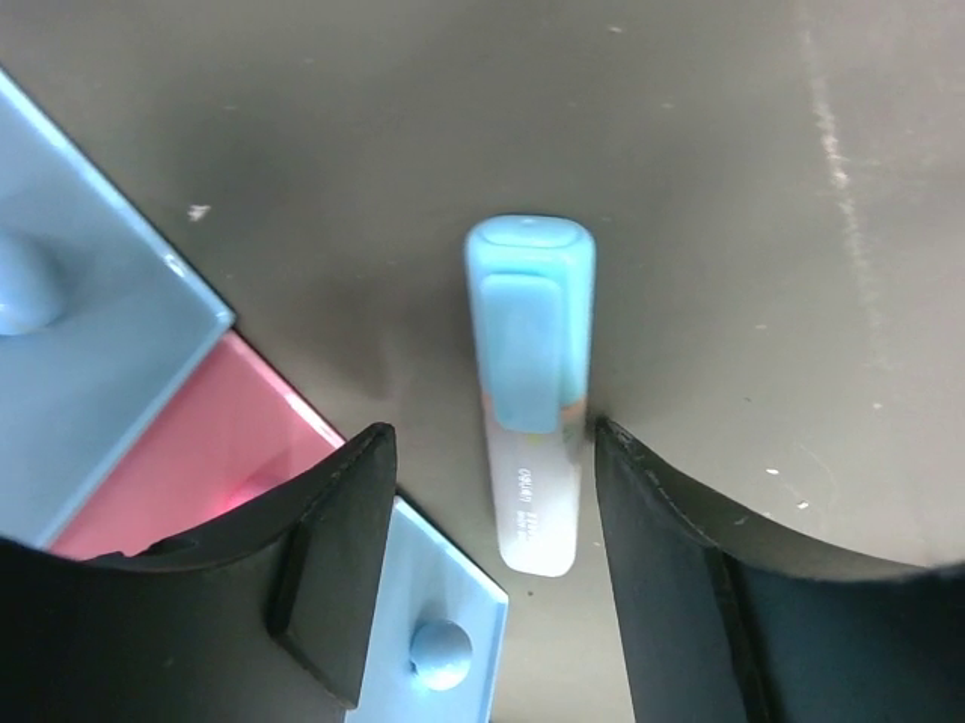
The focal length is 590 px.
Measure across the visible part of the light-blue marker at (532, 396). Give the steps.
True size ≈ 2.3 cm
Endpoints: (483, 396), (585, 396)
Apparent size = 585 - 483 = 102 px
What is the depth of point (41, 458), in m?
0.105
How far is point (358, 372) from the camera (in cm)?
15.4
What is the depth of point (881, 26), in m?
0.080
